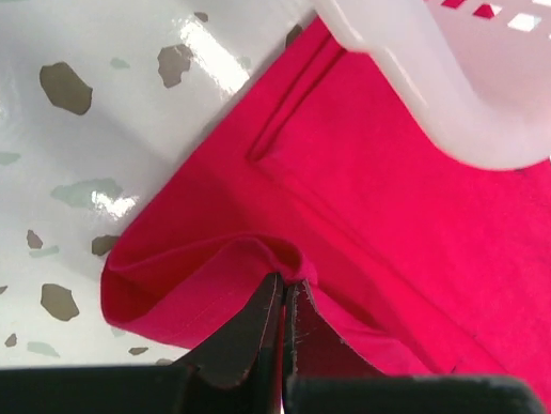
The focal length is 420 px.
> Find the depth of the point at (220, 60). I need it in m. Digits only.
0.168
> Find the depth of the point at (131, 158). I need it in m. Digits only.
0.173
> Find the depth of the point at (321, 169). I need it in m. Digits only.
0.199
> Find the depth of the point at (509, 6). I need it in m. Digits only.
0.124
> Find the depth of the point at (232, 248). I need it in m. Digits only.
0.188
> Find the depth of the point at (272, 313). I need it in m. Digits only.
0.104
